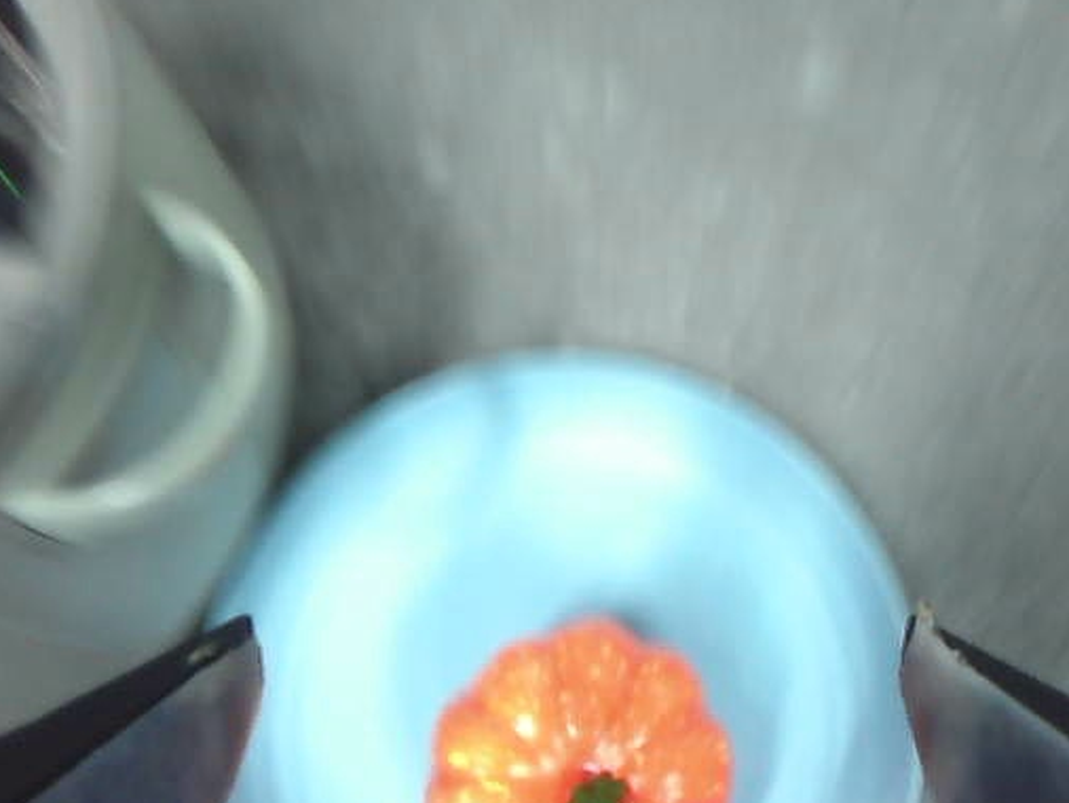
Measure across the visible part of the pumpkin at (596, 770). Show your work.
True size ≈ 7.3 cm
Endpoints: (430, 785), (729, 759)
Apparent size = √((729 - 430)² + (785 - 759)²) = 300 px
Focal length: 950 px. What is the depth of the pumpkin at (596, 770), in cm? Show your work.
Distance = focal length × true size / apparent size = 950 × 7.3 / 300 = 23.1 cm
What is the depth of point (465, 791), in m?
0.23
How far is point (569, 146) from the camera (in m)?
0.35
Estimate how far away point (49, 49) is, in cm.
20.5
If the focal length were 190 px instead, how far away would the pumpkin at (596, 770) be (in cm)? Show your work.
Distance = focal length × true size / apparent size = 190 × 7.3 / 300 = 4.6 cm
